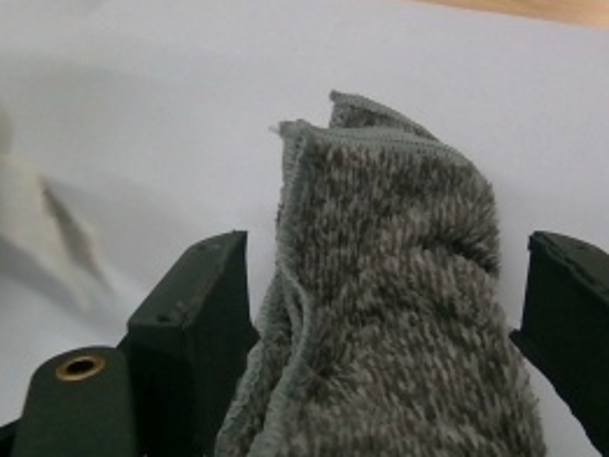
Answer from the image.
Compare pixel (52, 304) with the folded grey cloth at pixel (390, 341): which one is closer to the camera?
The folded grey cloth at pixel (390, 341)
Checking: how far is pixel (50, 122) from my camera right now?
Approx. 29.6 cm
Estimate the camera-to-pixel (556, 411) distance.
Approx. 15.2 cm
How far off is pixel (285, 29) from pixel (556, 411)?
Approx. 24.9 cm
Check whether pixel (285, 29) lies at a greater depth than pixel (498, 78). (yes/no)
Yes
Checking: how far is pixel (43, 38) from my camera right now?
Approx. 35.1 cm
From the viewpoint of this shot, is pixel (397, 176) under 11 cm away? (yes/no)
No
